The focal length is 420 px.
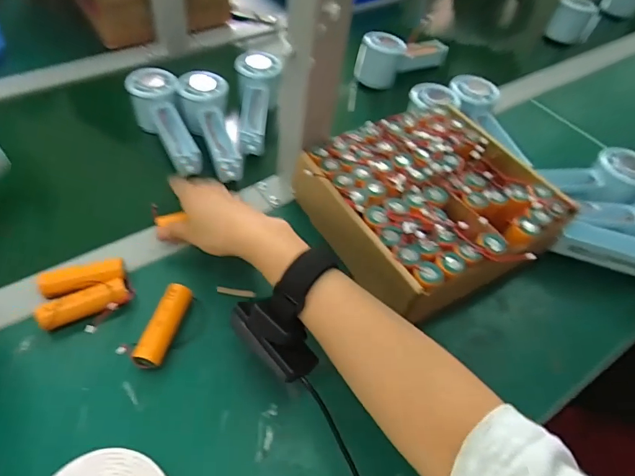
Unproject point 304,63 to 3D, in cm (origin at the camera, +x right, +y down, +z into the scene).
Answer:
(-1.2, -14.8, 35.8)

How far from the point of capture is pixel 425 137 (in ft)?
1.462

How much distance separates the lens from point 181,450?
30.5 cm

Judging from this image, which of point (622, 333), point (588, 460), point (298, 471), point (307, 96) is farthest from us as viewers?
point (588, 460)

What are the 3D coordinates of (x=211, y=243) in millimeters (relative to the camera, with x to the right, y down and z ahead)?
(-88, 4, 338)

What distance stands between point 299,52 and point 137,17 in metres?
0.388

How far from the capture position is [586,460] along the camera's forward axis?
3.467ft

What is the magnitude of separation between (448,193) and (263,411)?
0.829 feet

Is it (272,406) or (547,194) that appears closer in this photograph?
(272,406)

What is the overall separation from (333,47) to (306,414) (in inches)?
11.82

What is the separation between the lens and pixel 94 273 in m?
0.359

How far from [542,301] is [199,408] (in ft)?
1.125

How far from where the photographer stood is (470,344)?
403 mm

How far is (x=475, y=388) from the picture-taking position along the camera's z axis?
26.2 centimetres

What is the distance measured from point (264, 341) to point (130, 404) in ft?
0.407

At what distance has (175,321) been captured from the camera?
35.2cm

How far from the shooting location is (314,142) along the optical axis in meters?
0.422

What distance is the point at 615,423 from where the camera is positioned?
3.281ft

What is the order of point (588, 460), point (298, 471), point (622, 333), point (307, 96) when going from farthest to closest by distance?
point (588, 460) → point (622, 333) → point (307, 96) → point (298, 471)

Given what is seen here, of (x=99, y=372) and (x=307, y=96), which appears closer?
(x=99, y=372)

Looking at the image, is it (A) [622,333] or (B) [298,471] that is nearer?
(B) [298,471]

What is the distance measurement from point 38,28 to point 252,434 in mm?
782

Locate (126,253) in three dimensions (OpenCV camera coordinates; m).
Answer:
(-0.186, 0.015, 0.394)
